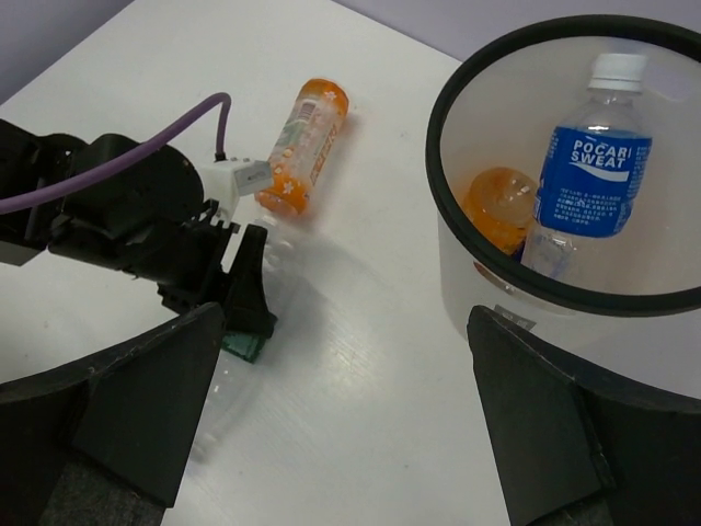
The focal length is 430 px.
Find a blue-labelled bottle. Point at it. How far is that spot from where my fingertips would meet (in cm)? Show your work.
Where the fingertips would meet: at (343, 315), depth: about 14.9 cm
Blue-labelled bottle: at (593, 172), depth: about 27.8 cm
Forward = object depth - fingertip depth = 27.8 - 14.9 = 12.9 cm
Right of the fingertips: about 15.8 cm
Down from the fingertips: about -7.6 cm
Straight-line distance = sqrt(forward^2 + right^2 + down^2) = sqrt(12.9^2 + 15.8^2 + (-7.6)^2) = 21.8 cm
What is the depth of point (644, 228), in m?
0.29
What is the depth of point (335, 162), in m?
0.55
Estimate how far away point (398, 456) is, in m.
0.41
